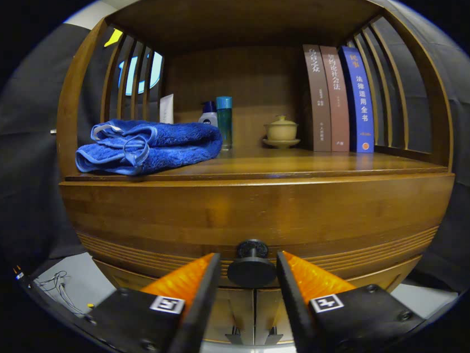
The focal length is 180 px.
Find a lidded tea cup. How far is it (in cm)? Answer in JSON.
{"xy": [282, 131], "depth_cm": 37.9}
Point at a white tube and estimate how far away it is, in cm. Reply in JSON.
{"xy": [166, 108], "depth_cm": 39.0}
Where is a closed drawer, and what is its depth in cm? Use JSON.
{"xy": [256, 216], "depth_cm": 14.3}
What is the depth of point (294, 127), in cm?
38.5
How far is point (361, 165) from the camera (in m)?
0.166
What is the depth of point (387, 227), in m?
0.143
